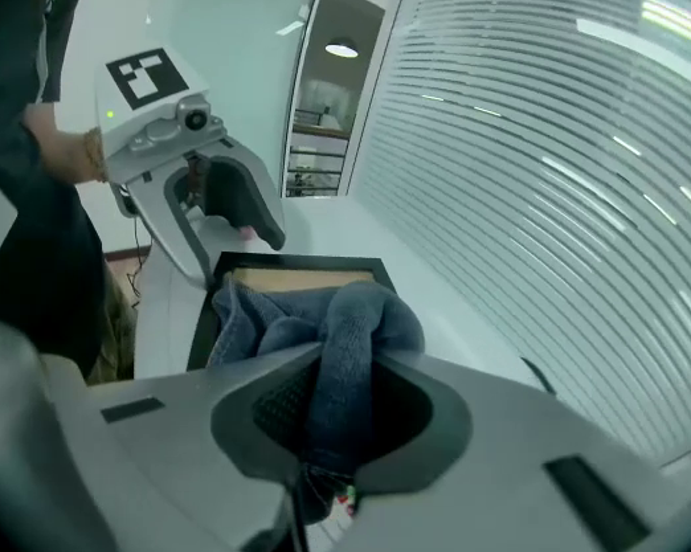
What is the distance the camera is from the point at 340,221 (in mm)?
268

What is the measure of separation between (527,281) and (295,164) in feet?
7.77

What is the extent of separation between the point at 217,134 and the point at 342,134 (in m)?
1.98

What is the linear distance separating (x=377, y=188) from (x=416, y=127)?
0.613 ft

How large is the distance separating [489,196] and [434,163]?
0.14 m

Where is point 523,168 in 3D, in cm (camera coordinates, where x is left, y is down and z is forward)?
(-29.8, -16.7, 23.0)

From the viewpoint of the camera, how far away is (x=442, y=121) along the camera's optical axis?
31.1 centimetres

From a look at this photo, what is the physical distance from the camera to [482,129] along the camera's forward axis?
0.26 m

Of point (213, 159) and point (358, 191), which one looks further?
point (358, 191)

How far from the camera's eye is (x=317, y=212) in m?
0.27

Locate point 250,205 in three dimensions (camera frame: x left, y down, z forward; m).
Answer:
(0.079, -0.056, 0.148)

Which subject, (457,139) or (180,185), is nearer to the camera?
(180,185)

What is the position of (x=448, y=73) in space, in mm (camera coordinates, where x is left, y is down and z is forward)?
(-219, -415, 256)

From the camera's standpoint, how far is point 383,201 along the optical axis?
497 mm

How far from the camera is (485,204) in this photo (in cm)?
30.3

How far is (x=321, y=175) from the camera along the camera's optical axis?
7.193 ft

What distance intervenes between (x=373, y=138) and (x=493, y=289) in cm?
47.8

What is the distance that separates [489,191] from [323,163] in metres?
2.25

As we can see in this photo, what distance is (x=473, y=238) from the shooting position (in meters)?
0.34

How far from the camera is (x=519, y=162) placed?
23.1 centimetres

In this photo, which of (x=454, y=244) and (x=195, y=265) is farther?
(x=454, y=244)

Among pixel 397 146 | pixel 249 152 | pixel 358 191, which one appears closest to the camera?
pixel 249 152

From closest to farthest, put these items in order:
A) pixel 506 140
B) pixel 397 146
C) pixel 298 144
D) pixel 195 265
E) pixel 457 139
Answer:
pixel 195 265
pixel 506 140
pixel 457 139
pixel 397 146
pixel 298 144
